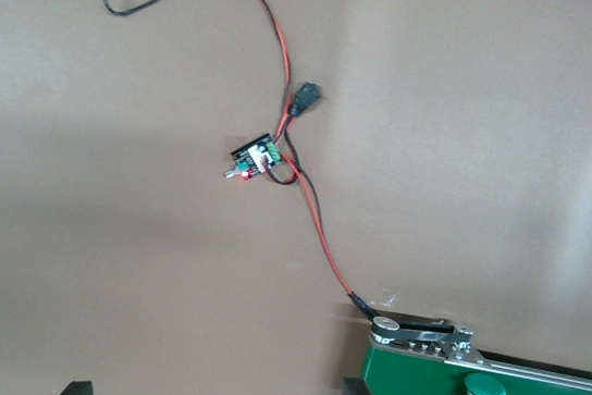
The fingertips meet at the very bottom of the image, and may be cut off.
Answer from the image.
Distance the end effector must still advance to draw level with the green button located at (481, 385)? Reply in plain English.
Along the tool axis, the green button located at (481, 385) sits beyond the tool tip by 27.6 cm.
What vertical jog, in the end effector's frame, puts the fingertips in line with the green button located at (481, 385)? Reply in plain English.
The up/down offset of the green button located at (481, 385) from the tool axis, in the gripper frame, is 13.0 cm down.
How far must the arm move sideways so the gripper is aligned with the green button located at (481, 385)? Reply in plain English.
I need to move sideways to line up with the green button located at (481, 385), and the move is 26.2 cm right.
